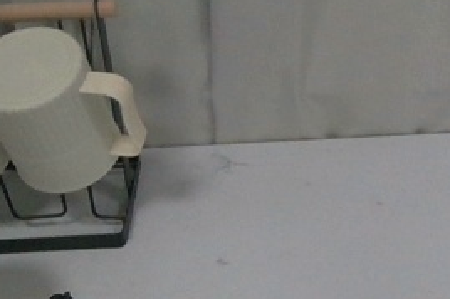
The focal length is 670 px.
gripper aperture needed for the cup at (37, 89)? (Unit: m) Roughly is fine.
approx. 0.08 m
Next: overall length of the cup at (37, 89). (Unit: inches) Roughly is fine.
approx. 5 in
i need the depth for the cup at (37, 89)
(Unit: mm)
approx. 421 mm
